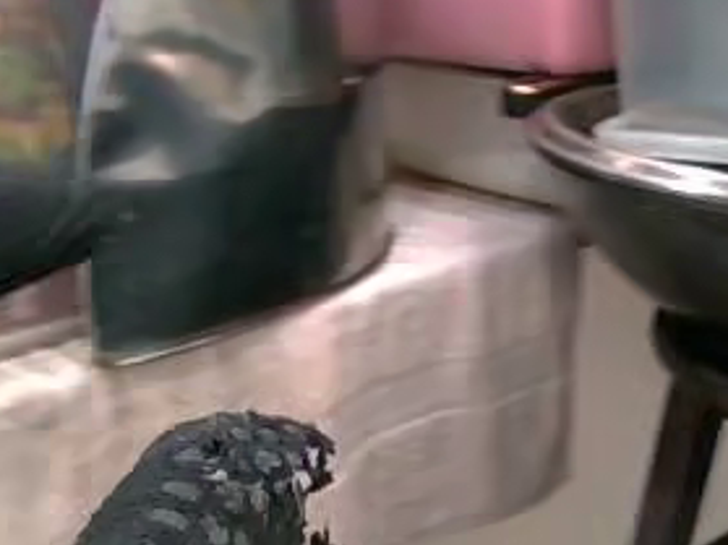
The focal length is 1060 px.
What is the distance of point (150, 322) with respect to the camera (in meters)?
0.529

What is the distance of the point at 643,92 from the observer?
1.974 ft

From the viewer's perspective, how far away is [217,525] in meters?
0.080

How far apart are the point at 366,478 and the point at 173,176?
0.231m

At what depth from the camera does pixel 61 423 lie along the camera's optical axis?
0.512m

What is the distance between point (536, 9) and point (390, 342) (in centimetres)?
23.6

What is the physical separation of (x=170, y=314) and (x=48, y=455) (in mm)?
86

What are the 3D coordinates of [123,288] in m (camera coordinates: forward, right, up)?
(0.516, -0.108, -0.008)

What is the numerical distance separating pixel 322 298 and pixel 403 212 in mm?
188

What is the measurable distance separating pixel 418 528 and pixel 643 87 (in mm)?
321

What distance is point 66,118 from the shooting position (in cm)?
52.5

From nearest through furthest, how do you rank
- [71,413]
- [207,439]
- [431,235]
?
[207,439] → [71,413] → [431,235]

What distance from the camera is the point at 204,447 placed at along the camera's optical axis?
0.291ft

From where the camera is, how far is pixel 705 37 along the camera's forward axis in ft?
1.812

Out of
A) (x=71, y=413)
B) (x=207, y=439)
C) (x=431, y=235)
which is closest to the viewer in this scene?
(x=207, y=439)

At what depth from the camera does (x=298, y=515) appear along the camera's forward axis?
92 millimetres

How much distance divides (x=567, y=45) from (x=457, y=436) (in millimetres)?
268

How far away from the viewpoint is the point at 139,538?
7.5 cm

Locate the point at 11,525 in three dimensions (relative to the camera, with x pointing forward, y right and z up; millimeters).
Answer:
(506, -158, -116)

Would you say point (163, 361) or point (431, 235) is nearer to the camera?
point (163, 361)

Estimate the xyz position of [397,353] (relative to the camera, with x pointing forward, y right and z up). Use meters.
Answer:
(0.650, 0.022, -0.049)

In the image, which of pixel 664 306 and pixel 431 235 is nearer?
pixel 664 306

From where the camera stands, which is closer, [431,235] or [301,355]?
[301,355]
